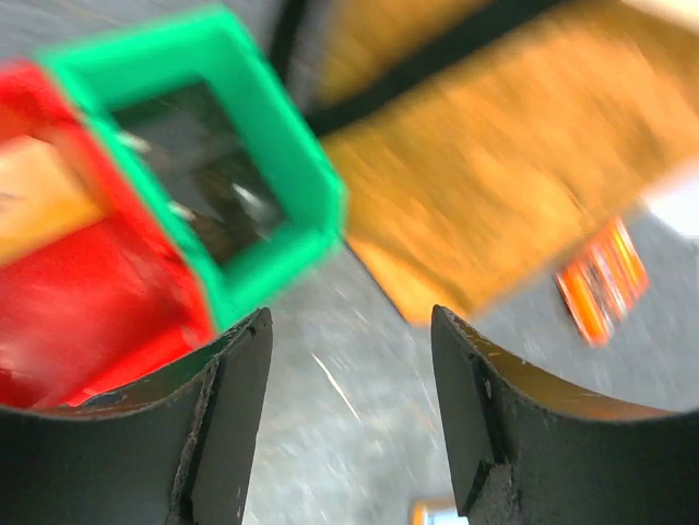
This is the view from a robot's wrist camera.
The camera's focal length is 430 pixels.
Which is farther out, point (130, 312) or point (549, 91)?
point (130, 312)

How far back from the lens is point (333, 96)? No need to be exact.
about 28 centimeters

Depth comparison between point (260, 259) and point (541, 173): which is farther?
point (260, 259)

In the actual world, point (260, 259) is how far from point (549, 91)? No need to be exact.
about 22 centimeters

